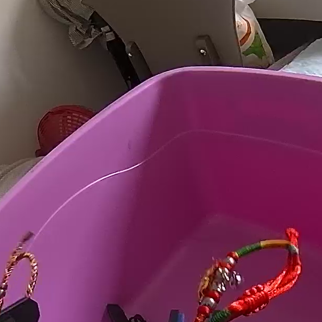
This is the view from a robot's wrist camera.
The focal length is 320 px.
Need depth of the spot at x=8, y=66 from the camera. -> ~1.05 metres
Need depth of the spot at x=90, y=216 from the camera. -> ~0.28 metres
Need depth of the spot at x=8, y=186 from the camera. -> ~0.83 metres
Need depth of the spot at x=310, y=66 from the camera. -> ~0.66 metres
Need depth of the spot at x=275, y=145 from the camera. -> ~0.28 metres
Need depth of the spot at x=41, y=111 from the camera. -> ~1.16 metres
